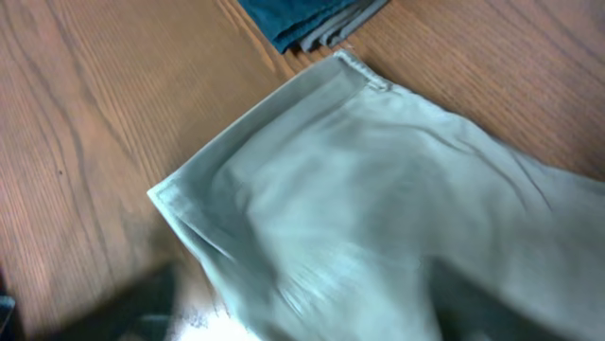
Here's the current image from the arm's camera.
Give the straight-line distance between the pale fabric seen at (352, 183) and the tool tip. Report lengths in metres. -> 0.179 m.
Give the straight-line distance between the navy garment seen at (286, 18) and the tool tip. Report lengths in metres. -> 0.280 m.
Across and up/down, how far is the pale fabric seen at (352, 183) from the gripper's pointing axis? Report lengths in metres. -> Right: 0.044 m; down: 0.051 m.
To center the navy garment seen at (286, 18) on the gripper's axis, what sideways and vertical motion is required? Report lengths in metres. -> Left: 0.015 m; up: 0.081 m.
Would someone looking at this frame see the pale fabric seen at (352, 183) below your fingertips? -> No.
